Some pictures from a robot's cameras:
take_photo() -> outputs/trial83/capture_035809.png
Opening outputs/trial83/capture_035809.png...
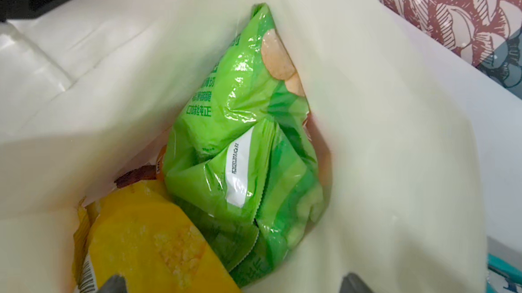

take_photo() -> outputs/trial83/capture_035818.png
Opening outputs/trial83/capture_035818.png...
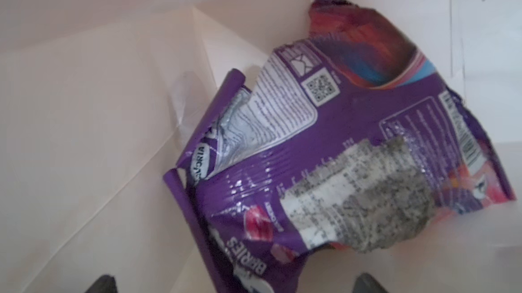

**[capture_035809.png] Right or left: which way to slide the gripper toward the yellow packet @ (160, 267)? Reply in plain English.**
Relative to the gripper, the yellow packet @ (160, 267) is on the left.

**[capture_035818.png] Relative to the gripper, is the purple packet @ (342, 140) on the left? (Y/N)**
N

